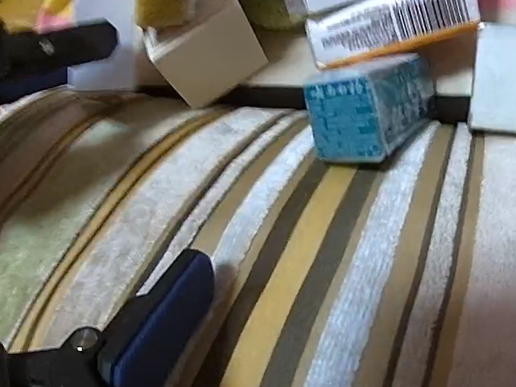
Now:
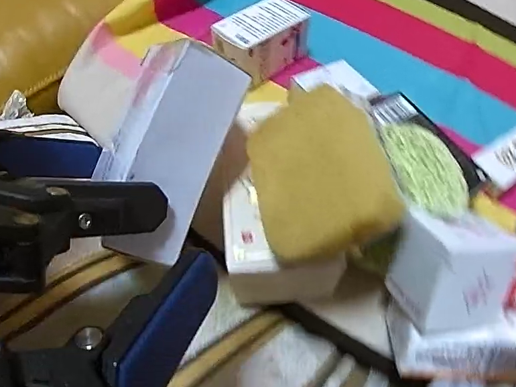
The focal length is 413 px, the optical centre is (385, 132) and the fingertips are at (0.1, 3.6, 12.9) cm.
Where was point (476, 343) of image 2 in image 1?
[374, 8]
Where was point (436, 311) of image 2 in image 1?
out of view
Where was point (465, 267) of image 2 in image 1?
out of view
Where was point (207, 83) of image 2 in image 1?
out of view
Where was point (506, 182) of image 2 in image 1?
out of view
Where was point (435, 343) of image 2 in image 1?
[333, 22]
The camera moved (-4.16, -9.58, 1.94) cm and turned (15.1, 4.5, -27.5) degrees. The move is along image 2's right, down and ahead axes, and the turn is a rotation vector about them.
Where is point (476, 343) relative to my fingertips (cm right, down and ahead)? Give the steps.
In image 1: (374, 8)
Lens distortion: too large to triangulate
Estimated depth ≈ 15.2 cm
Right of the camera ≈ 3.7 cm
Down from the camera ≈ 8.7 cm
From the fingertips = (right, down, depth) - fingertips = (3.7, 8.7, 15.2) - (0.1, 3.6, 12.9) = (3.6, 5.1, 2.3) cm
Between the fingers? no
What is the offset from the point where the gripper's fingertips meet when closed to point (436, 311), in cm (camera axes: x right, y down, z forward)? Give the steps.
In image 1: out of view, so can't triangulate
Estimated depth ≈ 14.6 cm
Right of the camera ≈ 1.9 cm
Down from the camera ≈ 6.8 cm
From the fingertips = (right, down, depth) - fingertips = (1.9, 6.8, 14.6) - (0.1, 3.6, 12.9) = (1.8, 3.2, 1.7) cm
Between the fingers? no
